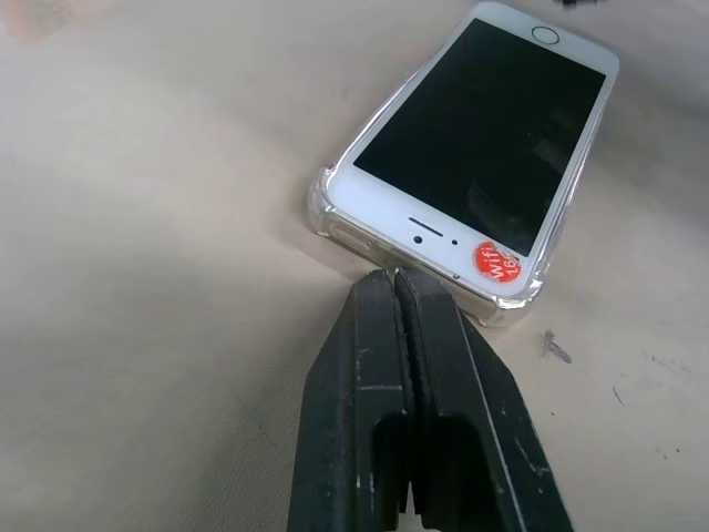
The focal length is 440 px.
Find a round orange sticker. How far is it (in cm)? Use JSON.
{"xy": [496, 263], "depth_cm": 10.6}
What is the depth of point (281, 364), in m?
0.095
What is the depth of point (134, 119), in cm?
12.1
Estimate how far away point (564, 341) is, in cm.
10.8
